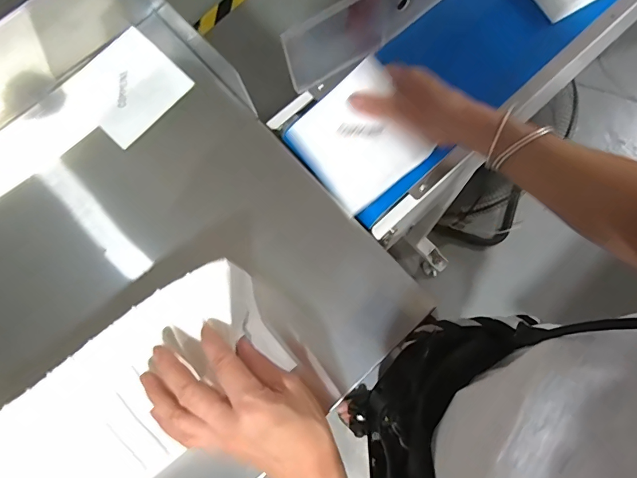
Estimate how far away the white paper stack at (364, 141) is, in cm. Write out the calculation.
Edge pixels: (287, 145), (381, 62)
Actual size ≈ 13.6 cm
Size in the image = √((381 − 287)² + (145 − 62)²) = 125 px
Focal length ≈ 430 px
Distance = focal length × actual size / size in the image = 430 × 13.6 / 125 = 46.8 cm
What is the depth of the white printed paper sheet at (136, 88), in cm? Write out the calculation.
Edge pixels: (75, 121), (156, 45)
Actual size ≈ 13.5 cm
Size in the image = √((156 − 75)² + (121 − 45)²) = 111 px
Distance = focal length × actual size / size in the image = 430 × 13.5 / 111 = 52.3 cm
